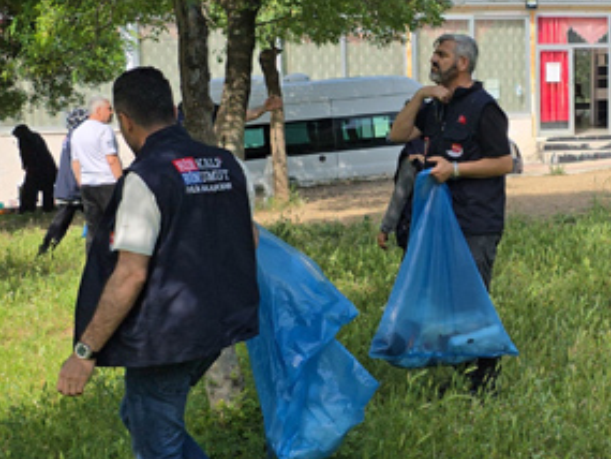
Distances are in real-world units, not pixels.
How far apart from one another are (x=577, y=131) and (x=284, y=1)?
46.8ft

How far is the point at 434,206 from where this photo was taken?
4.88 meters

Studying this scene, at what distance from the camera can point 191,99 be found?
558 centimetres

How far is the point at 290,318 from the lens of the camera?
12.6 feet

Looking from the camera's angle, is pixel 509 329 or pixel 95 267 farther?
pixel 509 329

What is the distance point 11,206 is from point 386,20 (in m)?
12.7

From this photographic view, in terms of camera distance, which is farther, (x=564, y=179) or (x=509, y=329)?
(x=564, y=179)

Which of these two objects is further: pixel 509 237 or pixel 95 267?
pixel 509 237

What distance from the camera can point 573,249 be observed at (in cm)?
876

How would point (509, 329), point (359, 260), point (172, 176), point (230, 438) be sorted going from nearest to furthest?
point (172, 176) < point (230, 438) < point (509, 329) < point (359, 260)

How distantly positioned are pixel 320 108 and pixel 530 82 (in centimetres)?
796

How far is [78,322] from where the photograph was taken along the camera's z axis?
3419 millimetres

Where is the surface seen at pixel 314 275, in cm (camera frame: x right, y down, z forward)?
(4, 19, 397)

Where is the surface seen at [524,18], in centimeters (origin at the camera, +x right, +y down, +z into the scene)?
(572, -552, 2461)

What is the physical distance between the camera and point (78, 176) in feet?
29.3

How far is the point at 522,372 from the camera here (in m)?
5.42

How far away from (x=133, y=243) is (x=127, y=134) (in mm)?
514

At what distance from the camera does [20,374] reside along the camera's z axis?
20.5 feet

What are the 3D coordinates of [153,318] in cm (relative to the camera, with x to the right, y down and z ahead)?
(-49, 29, 322)

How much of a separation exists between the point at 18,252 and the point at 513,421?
8.07 metres

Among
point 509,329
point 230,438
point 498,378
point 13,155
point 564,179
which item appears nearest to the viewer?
point 230,438

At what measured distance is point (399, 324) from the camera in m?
4.75

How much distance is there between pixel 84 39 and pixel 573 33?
19.5 meters
